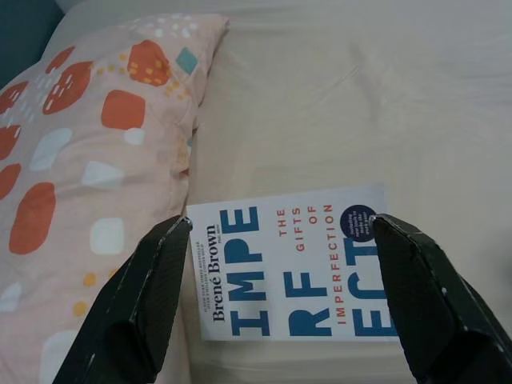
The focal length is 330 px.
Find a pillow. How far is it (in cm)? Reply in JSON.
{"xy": [97, 126], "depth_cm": 37.4}
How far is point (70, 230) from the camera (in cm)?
32.1
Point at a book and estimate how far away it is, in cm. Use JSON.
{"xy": [286, 270], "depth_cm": 32.4}
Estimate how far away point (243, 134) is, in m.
0.467
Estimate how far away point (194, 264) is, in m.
0.351
